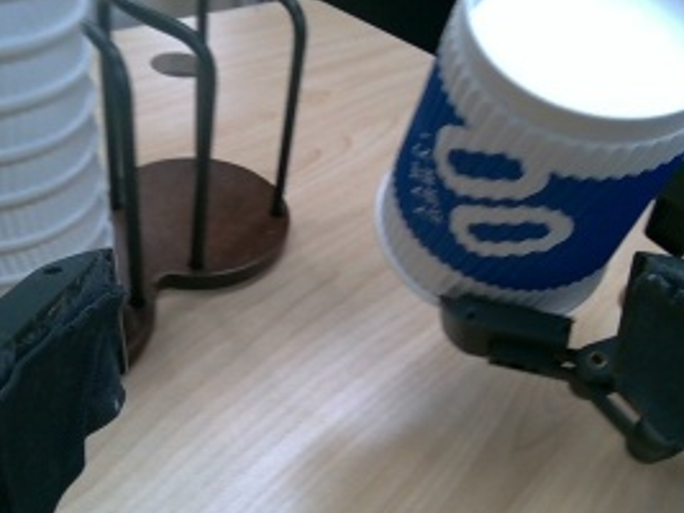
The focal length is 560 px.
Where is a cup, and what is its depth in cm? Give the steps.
Pixel: (557, 134)
Opposite edges: (433, 68), (667, 179)
Apparent size = √((667 − 433)² + (179 − 68)²) = 259 px
Physical size ≈ 5.9 cm
Distance from the camera = focal length × physical size / apparent size = 560 × 5.9 / 259 = 12.8 cm
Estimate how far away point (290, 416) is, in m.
0.245
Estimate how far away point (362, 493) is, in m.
0.224
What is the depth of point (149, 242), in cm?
29.5
